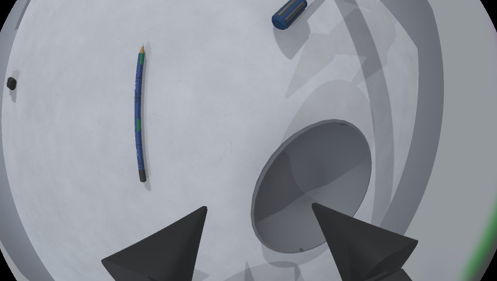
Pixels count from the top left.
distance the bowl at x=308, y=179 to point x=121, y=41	28.2 cm.
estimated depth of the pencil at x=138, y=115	14.2 cm.
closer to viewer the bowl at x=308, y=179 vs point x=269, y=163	Point x=269, y=163.
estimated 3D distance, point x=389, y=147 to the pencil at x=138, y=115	41.6 cm.
